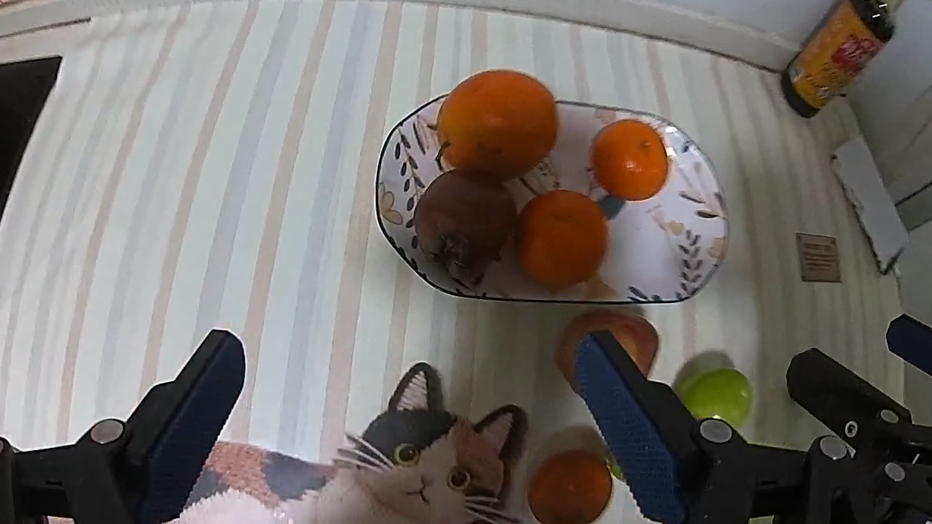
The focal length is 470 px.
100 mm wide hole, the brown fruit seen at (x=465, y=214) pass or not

Yes

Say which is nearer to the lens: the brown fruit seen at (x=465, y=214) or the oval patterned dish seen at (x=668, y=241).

brown fruit

